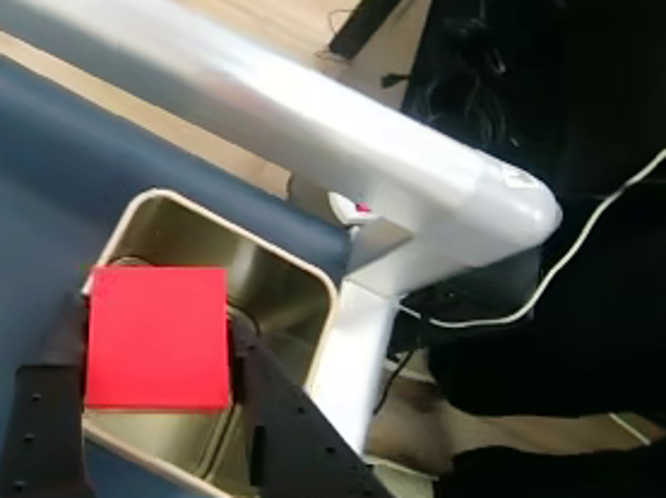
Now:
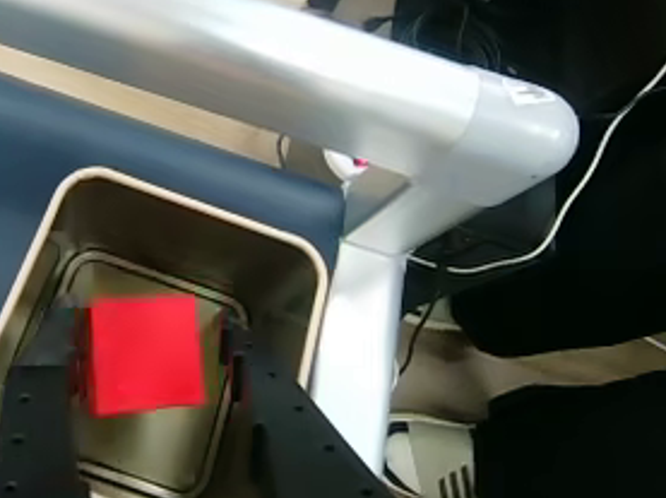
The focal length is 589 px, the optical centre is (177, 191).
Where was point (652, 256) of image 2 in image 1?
[624, 335]
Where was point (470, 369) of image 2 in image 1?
[439, 422]
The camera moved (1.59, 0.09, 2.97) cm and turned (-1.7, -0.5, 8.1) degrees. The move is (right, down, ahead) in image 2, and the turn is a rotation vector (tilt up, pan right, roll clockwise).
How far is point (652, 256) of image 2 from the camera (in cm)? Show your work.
In image 1: (624, 335)
Lens distortion: small
Corrected for the turn = (624, 335) rotated by (1.7, 0.5, -8.1) degrees = (644, 253)
Parallax in x = 644 - 652 = -8 px, too small to triangulate
Estimated depth ~ 58.4 cm
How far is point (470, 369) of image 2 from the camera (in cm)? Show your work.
In image 1: (439, 422)
Lens distortion: small
Corrected for the turn = (439, 422) rotated by (1.7, 0.5, -8.1) degrees = (471, 364)
Parallax in y = 364 - 369 = -5 px, too small to triangulate
Estimated depth ~ 96.8 cm
